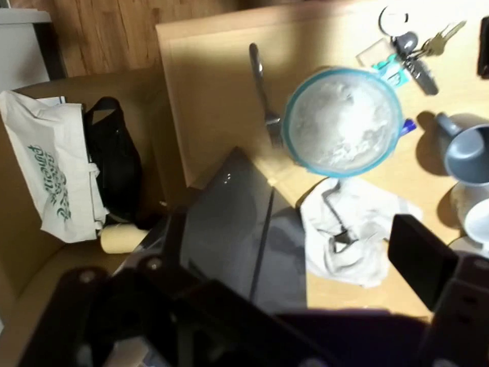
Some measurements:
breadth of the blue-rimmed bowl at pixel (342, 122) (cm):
16
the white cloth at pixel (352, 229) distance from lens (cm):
62
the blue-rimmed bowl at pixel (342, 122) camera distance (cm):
53
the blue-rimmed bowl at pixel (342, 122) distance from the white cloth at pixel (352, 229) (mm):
193
